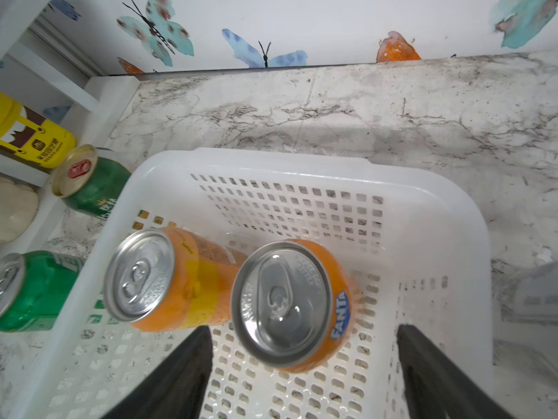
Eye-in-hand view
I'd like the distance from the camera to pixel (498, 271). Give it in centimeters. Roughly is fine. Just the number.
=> 18
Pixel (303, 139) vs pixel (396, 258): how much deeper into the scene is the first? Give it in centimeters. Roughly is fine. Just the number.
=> 11
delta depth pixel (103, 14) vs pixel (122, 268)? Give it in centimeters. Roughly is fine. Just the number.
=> 27
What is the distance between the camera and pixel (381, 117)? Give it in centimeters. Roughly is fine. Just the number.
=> 26
